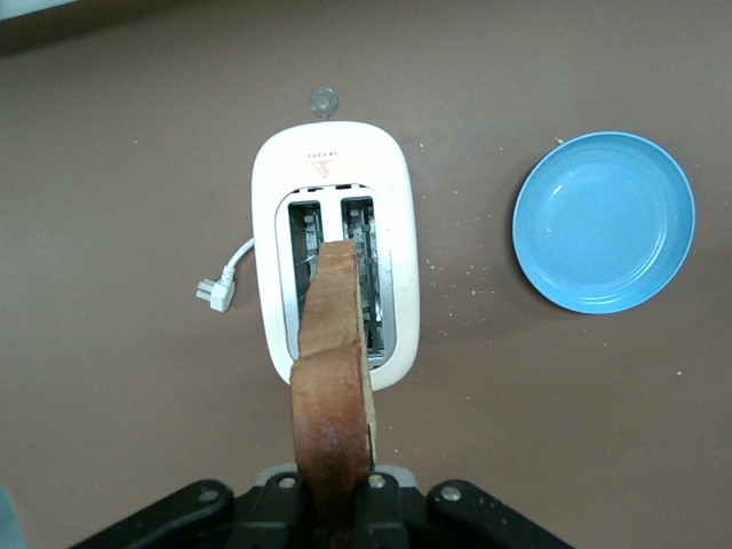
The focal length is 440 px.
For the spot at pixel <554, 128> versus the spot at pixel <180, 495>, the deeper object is the spot at pixel <554, 128>.
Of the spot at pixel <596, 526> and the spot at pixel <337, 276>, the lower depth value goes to the spot at pixel <337, 276>.
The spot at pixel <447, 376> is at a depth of 0.528 m.
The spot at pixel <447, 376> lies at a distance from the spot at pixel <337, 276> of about 0.389 m.
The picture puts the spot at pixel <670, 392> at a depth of 0.527 m.
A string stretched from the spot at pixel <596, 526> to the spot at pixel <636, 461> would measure 0.098 m.
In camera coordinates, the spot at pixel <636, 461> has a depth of 0.539 m.
